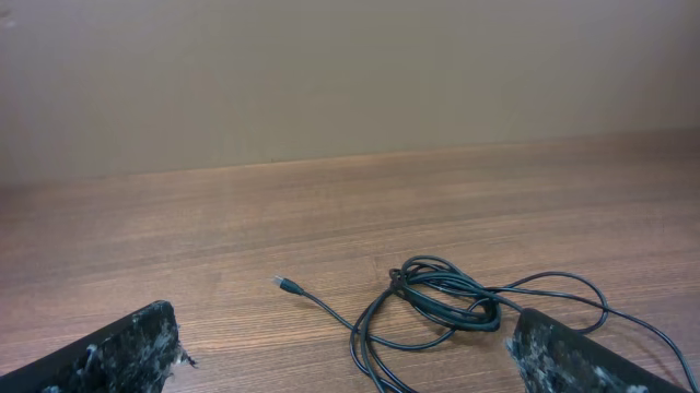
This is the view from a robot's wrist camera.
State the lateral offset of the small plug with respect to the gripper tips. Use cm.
Close to 5.9 cm left.
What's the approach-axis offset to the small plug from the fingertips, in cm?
19.4 cm from the fingertips.
